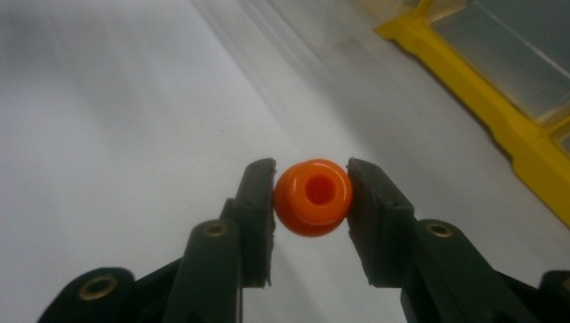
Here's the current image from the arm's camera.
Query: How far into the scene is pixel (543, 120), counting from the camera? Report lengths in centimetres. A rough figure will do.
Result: around 19 centimetres
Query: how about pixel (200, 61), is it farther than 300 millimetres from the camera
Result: no
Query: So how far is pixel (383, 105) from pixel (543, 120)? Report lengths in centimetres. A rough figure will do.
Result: around 10 centimetres
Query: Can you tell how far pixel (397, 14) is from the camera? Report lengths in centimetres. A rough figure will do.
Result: around 22 centimetres
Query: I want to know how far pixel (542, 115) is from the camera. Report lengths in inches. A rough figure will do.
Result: around 7 inches
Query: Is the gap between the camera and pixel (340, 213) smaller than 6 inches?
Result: yes
